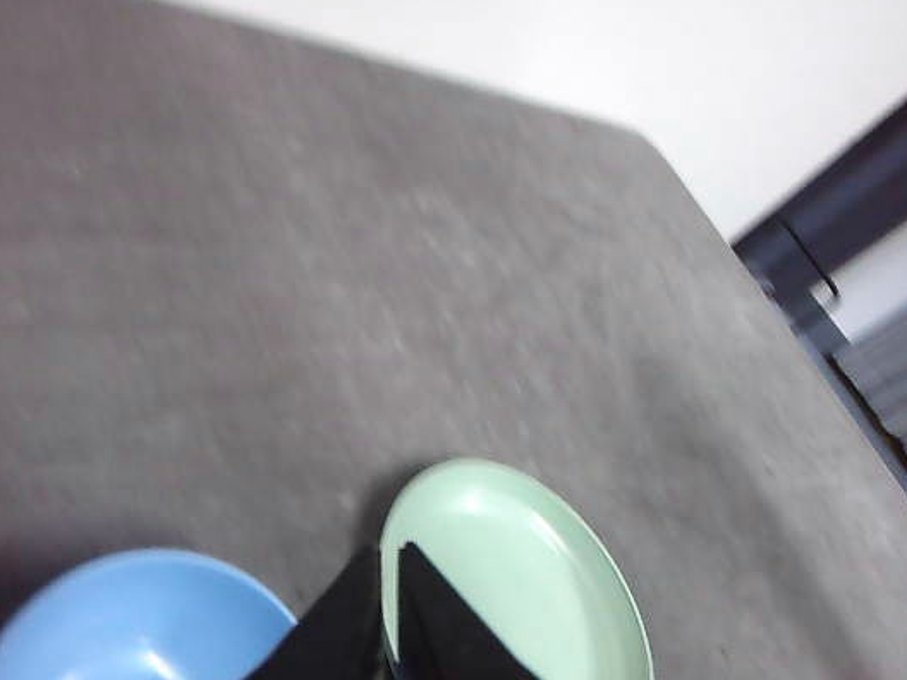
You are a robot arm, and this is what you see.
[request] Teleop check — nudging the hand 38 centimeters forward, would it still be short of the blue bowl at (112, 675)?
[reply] No.
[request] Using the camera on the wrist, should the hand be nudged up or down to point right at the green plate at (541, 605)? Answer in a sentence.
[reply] In the gripper's camera frame, the direction toward the green plate at (541, 605) is down.
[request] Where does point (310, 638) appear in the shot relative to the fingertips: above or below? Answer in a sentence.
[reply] Point (310, 638) appears below the fingertips in the shot.
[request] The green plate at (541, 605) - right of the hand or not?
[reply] Yes.
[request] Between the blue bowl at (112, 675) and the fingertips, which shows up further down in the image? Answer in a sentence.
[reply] In the image, the blue bowl at (112, 675) appears further down.
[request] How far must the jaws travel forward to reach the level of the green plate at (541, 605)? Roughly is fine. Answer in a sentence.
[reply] In the pointing direction, the distance still to close between the jaws and the green plate at (541, 605) is 30 centimeters.
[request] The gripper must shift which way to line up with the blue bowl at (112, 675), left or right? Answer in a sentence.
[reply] In the photo, the blue bowl at (112, 675) is found to the left of the gripper.
